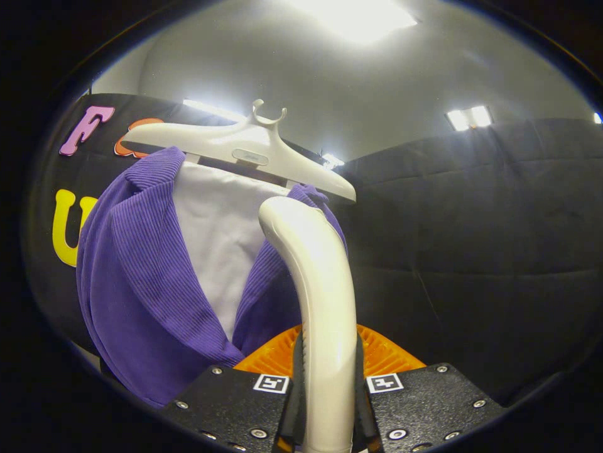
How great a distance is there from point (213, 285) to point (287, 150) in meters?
0.231

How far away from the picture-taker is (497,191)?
0.388 metres

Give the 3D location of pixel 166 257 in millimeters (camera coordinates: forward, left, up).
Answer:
(152, 121, -29)

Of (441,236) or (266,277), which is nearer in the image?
(266,277)

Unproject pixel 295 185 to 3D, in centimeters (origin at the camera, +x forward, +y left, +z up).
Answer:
(25.6, 0.8, 5.9)

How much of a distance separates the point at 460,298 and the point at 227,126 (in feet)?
2.341

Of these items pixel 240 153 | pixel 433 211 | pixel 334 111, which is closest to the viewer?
pixel 240 153

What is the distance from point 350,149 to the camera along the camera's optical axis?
259.8 centimetres

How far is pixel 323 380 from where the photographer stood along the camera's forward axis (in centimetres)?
7.8

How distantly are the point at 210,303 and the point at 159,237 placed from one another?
87mm

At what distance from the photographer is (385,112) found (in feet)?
5.773

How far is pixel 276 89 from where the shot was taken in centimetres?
184.2

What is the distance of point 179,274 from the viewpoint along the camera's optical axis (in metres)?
0.158

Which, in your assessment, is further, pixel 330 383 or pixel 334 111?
pixel 334 111

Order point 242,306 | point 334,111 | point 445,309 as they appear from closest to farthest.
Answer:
point 242,306 → point 445,309 → point 334,111

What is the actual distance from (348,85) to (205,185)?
2.122 meters

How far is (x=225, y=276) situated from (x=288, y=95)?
2.484 m

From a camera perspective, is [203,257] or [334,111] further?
[334,111]

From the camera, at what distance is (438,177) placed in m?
0.563

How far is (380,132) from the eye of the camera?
211.5 cm

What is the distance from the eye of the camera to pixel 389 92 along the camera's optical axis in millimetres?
1454

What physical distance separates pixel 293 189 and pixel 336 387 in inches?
9.02

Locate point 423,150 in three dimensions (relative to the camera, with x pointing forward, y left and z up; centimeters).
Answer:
(62.5, -44.2, 33.5)
